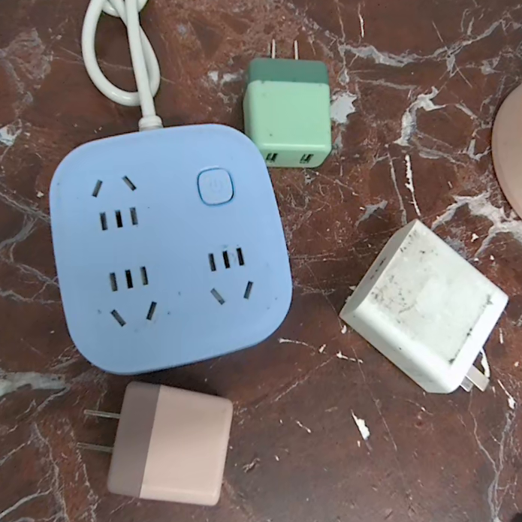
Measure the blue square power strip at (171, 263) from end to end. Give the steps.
True span: about 9.8 cm
Endpoints: (145, 131), (191, 362)
Apparent span = sqrt((191 - 145)^2 + (362 - 131)^2) = 236 px
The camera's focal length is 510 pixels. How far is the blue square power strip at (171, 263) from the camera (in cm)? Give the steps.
Distance = focal length * true span / apparent span = 510 * 9.8 / 236 = 21.2 cm
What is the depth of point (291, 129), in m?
0.245
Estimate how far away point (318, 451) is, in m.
0.241
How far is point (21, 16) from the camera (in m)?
0.263
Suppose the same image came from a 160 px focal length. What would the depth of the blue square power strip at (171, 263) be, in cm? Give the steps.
Distance = focal length * true span / apparent span = 160 * 9.8 / 236 = 6.6 cm
